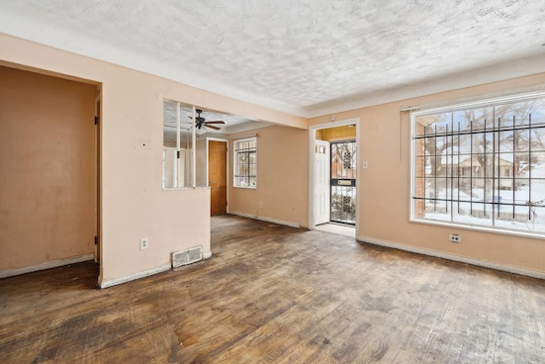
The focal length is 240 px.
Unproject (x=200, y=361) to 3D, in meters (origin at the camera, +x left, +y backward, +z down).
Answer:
(0.49, -1.60, 1.19)

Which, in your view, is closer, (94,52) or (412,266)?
(94,52)

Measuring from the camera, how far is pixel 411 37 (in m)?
2.45

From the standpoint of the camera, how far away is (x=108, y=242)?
8.51ft

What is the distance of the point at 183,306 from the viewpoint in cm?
225

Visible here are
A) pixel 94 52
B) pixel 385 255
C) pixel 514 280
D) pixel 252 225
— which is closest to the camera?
pixel 94 52

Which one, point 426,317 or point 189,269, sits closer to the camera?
point 426,317

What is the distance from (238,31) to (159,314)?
2.72 metres

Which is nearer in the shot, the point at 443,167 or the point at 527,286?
the point at 527,286

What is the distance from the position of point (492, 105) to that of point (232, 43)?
3.57m

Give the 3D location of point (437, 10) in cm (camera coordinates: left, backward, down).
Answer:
(-138, -205, -145)

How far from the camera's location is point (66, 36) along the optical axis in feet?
7.37

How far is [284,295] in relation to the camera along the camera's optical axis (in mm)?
2519

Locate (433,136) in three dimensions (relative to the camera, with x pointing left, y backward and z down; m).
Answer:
(-2.54, -3.90, -0.72)

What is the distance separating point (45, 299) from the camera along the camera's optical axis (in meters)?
2.29

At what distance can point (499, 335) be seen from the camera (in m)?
1.99

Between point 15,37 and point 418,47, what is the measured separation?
396 centimetres

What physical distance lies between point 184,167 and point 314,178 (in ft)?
9.75

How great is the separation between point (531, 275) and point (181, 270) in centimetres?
436

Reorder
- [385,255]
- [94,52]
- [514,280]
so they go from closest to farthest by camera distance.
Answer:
[94,52] < [514,280] < [385,255]

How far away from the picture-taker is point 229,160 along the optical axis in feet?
24.3

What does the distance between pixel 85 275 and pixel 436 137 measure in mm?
5297

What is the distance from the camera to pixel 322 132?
614 centimetres
